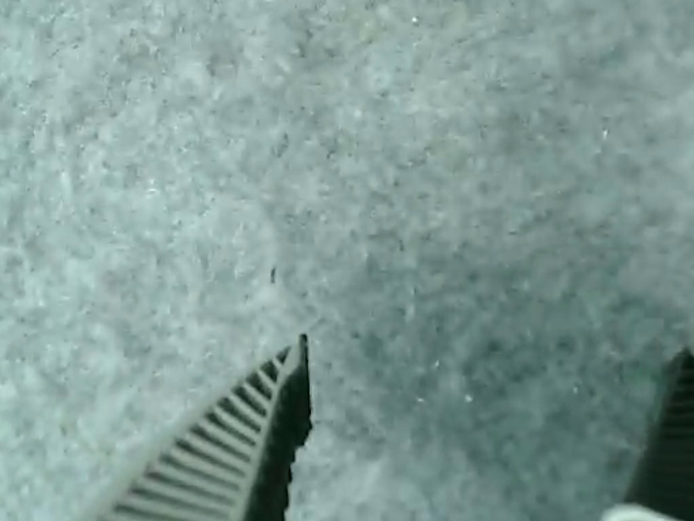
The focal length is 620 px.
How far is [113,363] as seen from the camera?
0.477ft

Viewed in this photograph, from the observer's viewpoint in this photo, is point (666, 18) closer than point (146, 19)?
Yes

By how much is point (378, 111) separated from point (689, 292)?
73mm

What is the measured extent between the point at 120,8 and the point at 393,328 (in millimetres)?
105

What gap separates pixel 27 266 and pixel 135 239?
0.029m

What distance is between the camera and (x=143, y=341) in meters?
0.144

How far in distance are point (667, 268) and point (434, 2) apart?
74mm

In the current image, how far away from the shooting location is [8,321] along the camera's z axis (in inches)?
6.00

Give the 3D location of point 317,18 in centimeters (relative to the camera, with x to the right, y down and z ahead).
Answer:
(-0.7, -5.5, 14.0)

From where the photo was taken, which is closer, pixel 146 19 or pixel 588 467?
pixel 588 467

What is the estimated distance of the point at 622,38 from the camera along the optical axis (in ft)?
0.407

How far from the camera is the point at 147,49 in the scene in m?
0.151

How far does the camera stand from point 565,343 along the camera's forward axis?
0.406 ft

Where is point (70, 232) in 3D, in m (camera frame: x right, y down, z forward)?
(-0.066, -0.007, 0.151)

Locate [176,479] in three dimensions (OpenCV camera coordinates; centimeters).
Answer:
(-2.4, 3.0, 8.9)

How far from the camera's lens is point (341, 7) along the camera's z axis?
0.454ft

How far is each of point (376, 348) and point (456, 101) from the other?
5.5cm

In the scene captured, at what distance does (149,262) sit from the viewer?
0.145 meters

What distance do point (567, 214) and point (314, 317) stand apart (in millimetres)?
57

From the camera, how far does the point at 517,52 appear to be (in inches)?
5.07

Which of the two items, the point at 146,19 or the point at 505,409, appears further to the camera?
the point at 146,19
